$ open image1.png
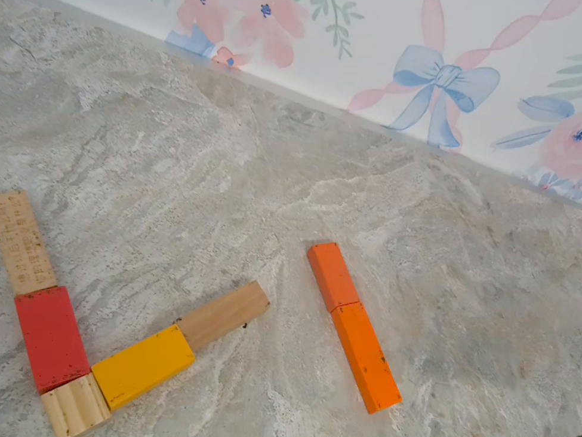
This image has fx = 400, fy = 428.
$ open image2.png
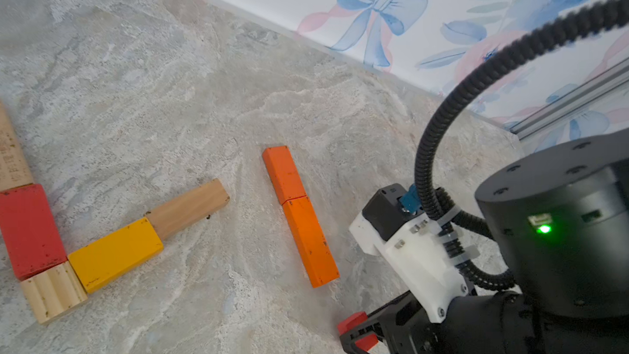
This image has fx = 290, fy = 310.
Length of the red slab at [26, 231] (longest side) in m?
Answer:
0.061
